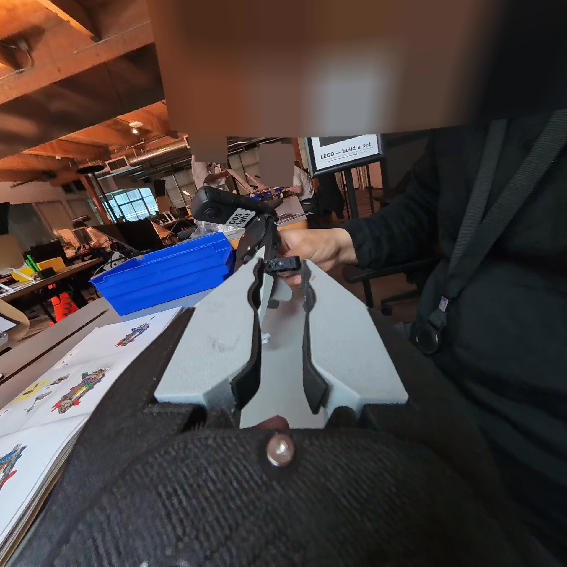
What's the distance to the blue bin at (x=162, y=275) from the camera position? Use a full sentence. Relative to the camera, the blue bin at (x=162, y=275) sits at a depth of 54.0 centimeters.
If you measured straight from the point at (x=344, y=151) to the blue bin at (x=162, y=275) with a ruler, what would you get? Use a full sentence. Between the point at (x=344, y=151) and the blue bin at (x=162, y=275), the distance is 66.2 centimeters.
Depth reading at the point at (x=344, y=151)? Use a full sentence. The scene depth at the point at (x=344, y=151) is 76.6 centimeters.
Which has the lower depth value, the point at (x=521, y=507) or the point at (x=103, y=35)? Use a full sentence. In this photo, of the point at (x=521, y=507) and the point at (x=103, y=35), the one closer to the camera is the point at (x=521, y=507).
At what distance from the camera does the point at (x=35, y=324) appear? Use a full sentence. Judging by eye, the point at (x=35, y=324) is 304.9 centimeters from the camera.
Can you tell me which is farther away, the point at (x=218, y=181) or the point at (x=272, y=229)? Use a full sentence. Between the point at (x=218, y=181) and the point at (x=272, y=229), the one lying at greater depth is the point at (x=218, y=181).
